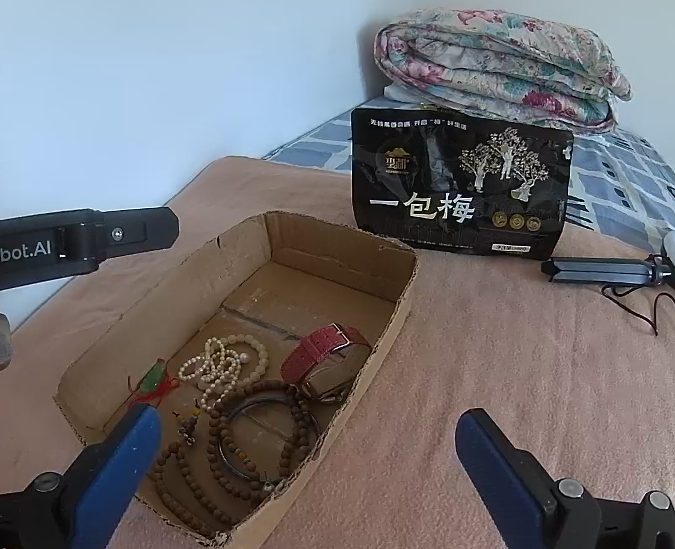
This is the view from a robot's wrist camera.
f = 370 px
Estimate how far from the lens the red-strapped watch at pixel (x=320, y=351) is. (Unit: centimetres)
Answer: approx. 22.5 cm
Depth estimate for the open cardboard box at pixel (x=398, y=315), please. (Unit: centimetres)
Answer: approx. 25.6 cm
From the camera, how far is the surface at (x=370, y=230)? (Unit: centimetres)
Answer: approx. 41.7 cm
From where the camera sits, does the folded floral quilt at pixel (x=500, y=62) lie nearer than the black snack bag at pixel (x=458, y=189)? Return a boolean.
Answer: false
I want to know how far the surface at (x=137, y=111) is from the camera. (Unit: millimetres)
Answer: approx. 429 mm
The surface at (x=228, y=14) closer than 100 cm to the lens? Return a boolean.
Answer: true
